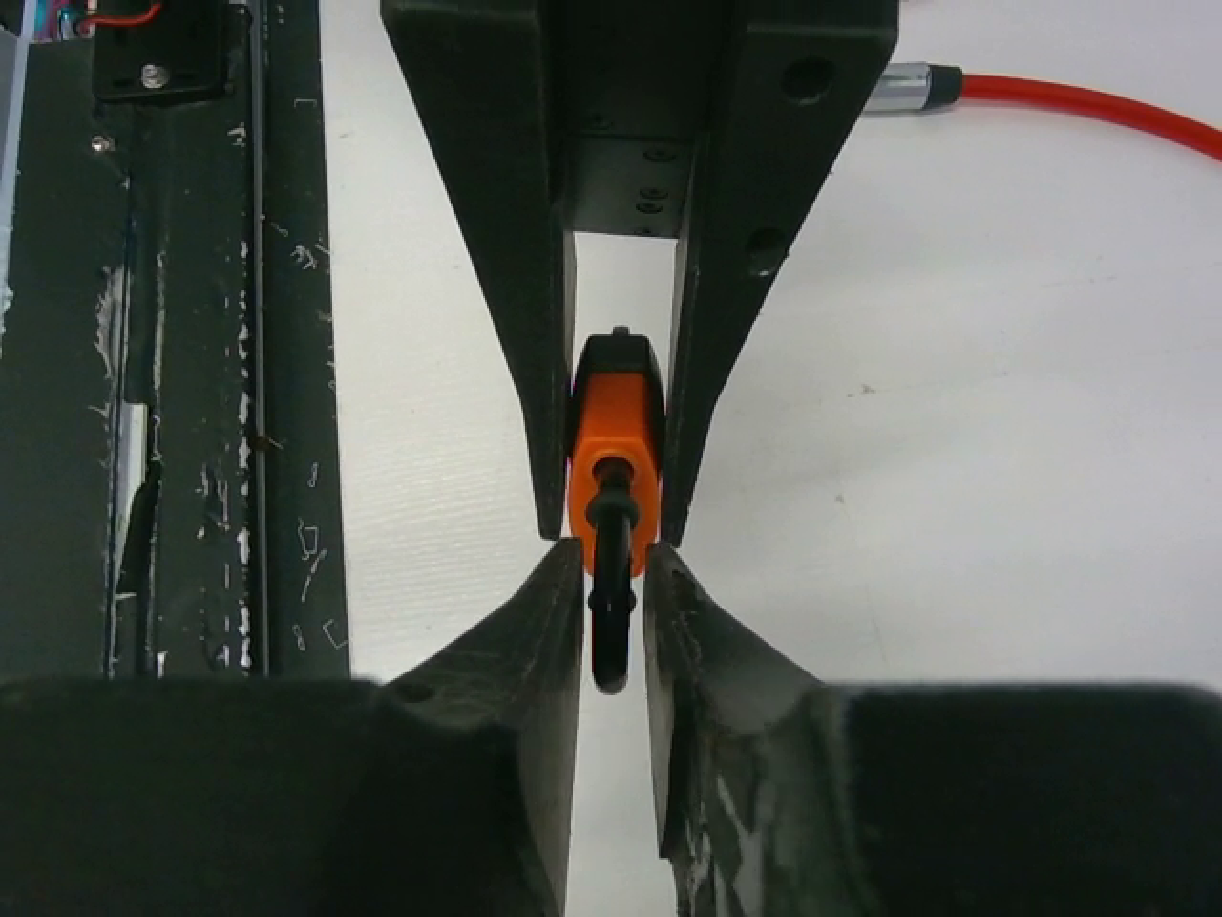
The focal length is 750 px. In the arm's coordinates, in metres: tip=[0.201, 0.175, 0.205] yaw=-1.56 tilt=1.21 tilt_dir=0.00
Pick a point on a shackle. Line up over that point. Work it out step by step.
Shackle: pixel (611, 595)
Going straight down, the gripper lands at: (614, 560)
Gap right in the image ≈ 0.000 m
Gap up in the image ≈ -0.009 m
Image right, in the arm's axes = (cos(yaw), sin(yaw)) = (cos(-1.56), sin(-1.56)) = (0.011, -1.000)
Image up, in the arm's axes = (-sin(yaw), cos(yaw)) = (1.000, 0.011)
Move = gap right × image right + gap up × image up = 0.000 × (0.011, -1.000) + (-0.009) × (1.000, 0.011) = (-0.009, 0.000) m
New position = tip + move = (0.201, 0.175) + (-0.009, 0.000) = (0.192, 0.175) m
Length of the move = √((-0.009)² + 0.000²) = 0.009 m
Already lined up (within 0.02 m)? 0.009 < 0.02, so yes
